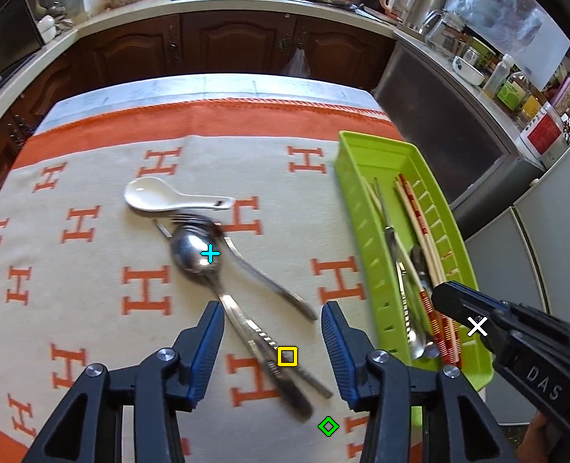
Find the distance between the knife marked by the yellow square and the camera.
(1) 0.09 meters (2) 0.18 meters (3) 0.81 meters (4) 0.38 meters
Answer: 2
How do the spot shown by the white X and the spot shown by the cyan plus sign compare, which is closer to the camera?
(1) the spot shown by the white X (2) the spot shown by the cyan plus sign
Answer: 1
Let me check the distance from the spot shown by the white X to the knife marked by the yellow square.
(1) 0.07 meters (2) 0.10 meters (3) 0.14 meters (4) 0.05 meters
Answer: 3
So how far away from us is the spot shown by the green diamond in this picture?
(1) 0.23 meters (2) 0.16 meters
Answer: 2
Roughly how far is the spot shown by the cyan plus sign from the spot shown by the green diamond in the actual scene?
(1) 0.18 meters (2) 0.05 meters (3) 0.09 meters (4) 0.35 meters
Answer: 1
